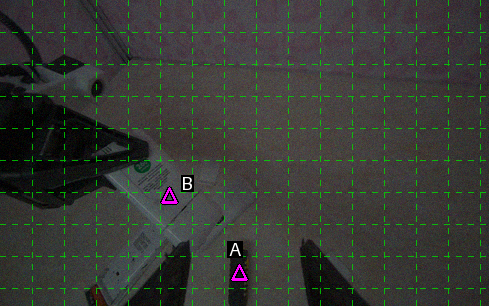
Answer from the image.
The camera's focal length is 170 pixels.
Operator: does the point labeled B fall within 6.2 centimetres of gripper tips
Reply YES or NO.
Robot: NO.
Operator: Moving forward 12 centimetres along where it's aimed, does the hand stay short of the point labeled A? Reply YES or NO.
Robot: NO.
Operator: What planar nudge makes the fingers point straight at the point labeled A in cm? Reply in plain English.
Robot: Move 0.3 centimetres left and 15.1 centimetres down.
